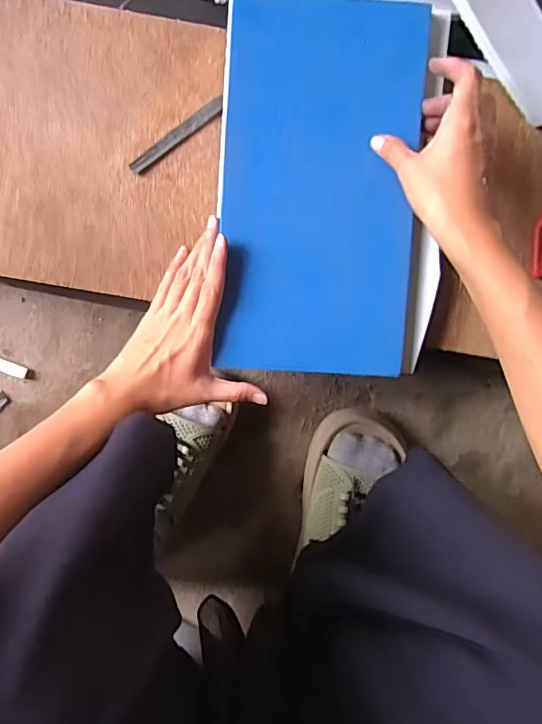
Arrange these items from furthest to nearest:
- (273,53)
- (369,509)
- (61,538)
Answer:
(369,509) > (273,53) > (61,538)

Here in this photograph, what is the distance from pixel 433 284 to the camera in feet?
1.40

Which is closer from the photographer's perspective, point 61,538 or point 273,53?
point 61,538

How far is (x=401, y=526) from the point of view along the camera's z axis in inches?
15.49

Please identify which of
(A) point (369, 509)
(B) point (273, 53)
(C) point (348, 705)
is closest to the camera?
(C) point (348, 705)

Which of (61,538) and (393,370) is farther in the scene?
(393,370)

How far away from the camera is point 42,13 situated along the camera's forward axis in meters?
0.38

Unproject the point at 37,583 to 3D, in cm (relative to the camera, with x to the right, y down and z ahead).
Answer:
(-9.1, 8.5, 19.2)

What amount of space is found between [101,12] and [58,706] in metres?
0.46

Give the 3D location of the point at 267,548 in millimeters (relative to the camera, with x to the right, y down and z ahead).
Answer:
(-6, 202, 569)

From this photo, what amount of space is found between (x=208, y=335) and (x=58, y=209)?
0.17m

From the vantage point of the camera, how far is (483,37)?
0.40 meters

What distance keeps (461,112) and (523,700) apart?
321mm

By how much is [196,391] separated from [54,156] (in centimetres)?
22.5

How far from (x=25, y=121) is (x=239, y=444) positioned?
0.36 m

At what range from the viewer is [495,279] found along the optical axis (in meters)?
0.32

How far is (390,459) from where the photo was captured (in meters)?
0.51

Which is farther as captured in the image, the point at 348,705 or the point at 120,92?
the point at 120,92

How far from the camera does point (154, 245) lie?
16.41 inches

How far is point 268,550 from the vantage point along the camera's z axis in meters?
0.57

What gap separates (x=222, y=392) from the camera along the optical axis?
398 mm

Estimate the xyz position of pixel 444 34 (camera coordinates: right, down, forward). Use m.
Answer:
(0.134, -0.256, 0.404)

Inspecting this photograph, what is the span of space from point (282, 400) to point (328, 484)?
9.5 cm
